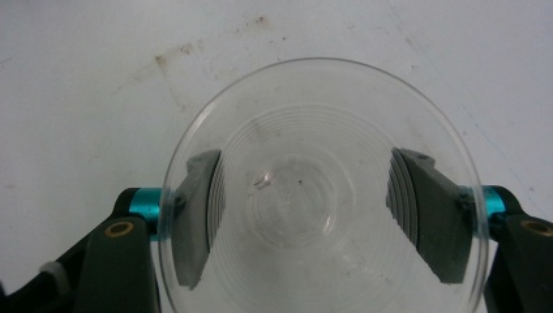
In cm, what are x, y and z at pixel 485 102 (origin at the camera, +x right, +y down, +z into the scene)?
(13.5, -3.5, 18.1)

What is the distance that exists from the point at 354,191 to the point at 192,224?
98 millimetres

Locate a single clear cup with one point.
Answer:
[320,196]

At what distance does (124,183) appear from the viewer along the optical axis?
150 millimetres

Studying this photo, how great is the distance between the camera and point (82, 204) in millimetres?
147

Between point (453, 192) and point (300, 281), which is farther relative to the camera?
point (300, 281)

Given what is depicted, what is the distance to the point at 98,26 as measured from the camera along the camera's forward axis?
0.175 meters

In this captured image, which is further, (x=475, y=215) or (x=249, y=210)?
(x=249, y=210)

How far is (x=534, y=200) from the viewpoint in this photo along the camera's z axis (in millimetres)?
166

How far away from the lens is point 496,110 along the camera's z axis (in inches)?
7.09

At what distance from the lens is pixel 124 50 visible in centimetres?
17.2

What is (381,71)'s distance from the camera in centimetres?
18.1

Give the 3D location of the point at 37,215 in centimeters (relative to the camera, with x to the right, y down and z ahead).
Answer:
(-12.2, 3.0, 14.4)

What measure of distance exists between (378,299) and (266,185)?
8.2 cm

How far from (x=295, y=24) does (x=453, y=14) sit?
114mm

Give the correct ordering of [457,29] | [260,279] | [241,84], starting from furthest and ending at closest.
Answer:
[457,29] → [241,84] → [260,279]

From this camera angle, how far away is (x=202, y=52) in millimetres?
175
